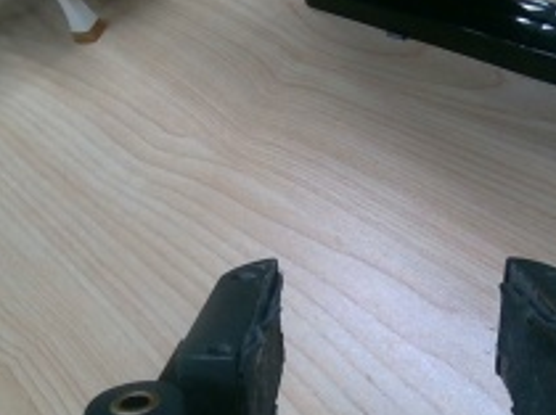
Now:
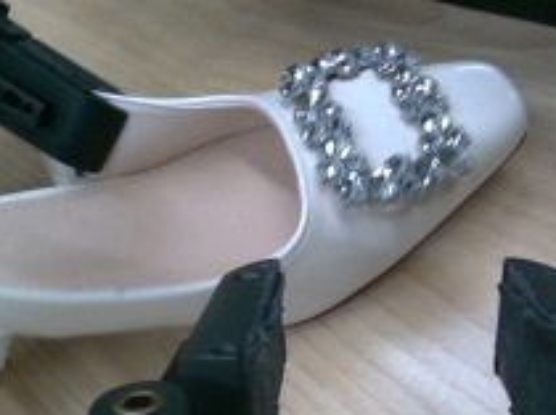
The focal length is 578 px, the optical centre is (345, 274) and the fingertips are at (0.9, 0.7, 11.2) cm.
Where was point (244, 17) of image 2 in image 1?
[297, 65]
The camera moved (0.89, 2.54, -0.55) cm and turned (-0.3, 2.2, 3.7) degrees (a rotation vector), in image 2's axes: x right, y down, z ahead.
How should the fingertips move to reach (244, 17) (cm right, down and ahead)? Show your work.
Same point in image 1: (297, 65)
Lens distortion: small
Without the rotation = (297, 65) rotated by (0.3, -2.2, -3.7) degrees = (261, 65)
Shift in y = 65 − 17 = 48 px
Pixels from centre = 65 − 274 = -209 px
Depth = (focal length × move down − pixels from centre × move ahead) / shift = (578 × 2.54 − (-209) × (-0.55)) / 48 = (1468.12 − 114.95) / 48 = 1353.17 / 48 = 28.2 cm
Right of the camera = (x − centre x) × depth / focal length = (244 − 345) × 28.2 / 578 = -4.9 cm
Down from the camera = (y − centre y) × depth / focal length = (17 − 274) × 28.2 / 578 = -12.5 cm
Offset = (right, down, depth) − fingertips = (-4.9, -12.5, 28.2) − (0.9, 0.7, 11.2) = (-5.8, -13.2, 17.0) cm
Is that point where the fingertips would close? no
